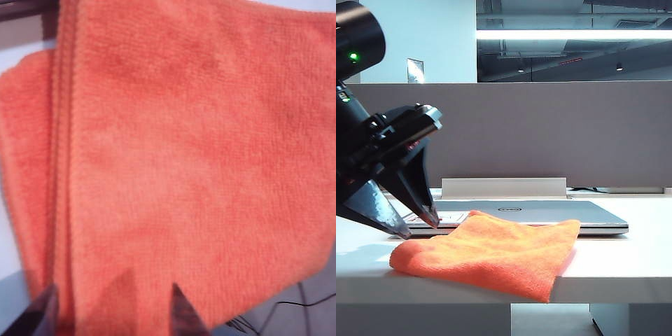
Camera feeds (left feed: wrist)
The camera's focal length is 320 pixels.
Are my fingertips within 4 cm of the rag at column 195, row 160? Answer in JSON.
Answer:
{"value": false}
